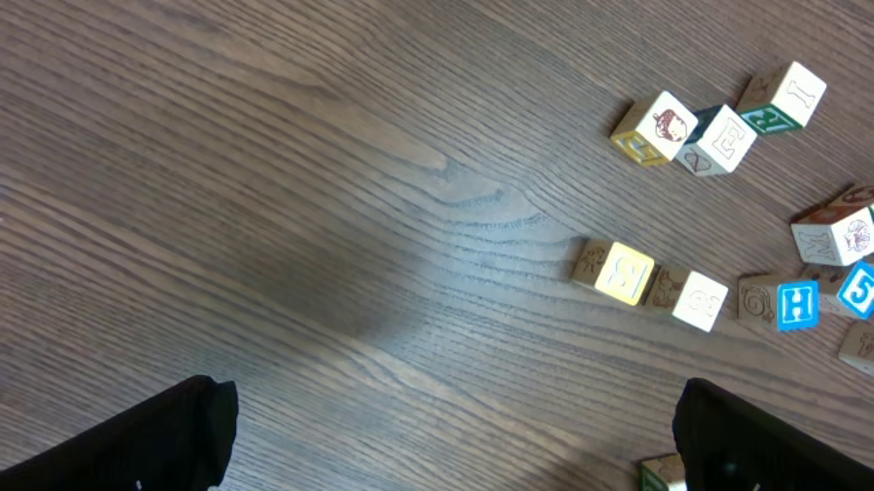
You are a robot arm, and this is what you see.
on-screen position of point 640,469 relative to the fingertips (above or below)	below
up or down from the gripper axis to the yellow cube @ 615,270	down
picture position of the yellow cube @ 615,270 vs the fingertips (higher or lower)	higher
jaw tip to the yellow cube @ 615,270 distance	197 mm
